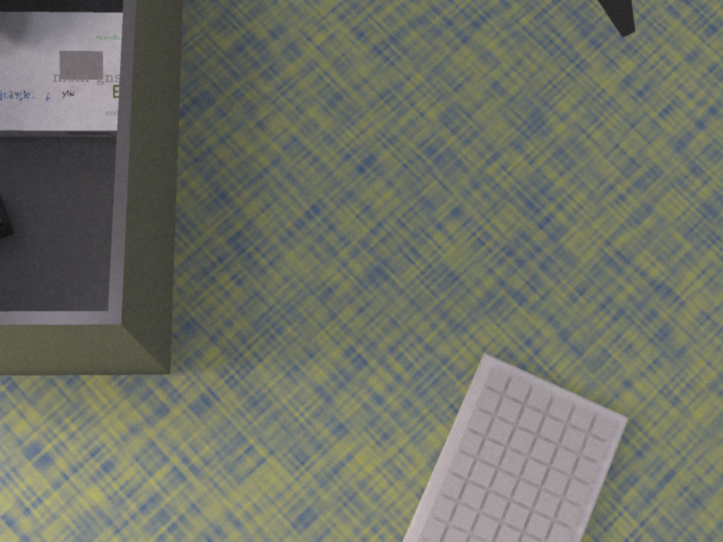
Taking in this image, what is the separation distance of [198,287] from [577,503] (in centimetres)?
36.2

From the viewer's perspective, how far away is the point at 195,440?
2.837 feet

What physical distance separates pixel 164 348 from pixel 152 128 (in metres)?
0.18

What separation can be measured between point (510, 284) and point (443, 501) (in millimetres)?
195

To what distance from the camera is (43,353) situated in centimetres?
76.9

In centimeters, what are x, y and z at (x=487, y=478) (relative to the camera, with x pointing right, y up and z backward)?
(10.2, -16.8, -84.9)

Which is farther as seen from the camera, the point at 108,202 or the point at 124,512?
the point at 108,202

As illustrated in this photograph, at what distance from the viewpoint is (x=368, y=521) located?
85.4cm

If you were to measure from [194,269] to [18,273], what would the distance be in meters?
0.15

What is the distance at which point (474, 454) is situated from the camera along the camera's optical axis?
85.3 centimetres

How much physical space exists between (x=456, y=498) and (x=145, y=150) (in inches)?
14.46

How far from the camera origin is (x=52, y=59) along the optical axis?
2.812 ft

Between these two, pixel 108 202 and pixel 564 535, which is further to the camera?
pixel 108 202

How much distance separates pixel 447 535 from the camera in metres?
0.84

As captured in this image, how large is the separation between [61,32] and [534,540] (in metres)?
0.56

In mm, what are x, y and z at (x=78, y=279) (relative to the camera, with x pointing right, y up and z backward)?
(-241, -7, -891)

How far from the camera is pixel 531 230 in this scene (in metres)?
0.92

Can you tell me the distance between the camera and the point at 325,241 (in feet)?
2.98

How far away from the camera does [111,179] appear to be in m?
0.91

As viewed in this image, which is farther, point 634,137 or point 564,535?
point 634,137

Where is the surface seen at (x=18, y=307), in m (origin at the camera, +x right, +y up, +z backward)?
(-0.289, -0.031, -0.883)
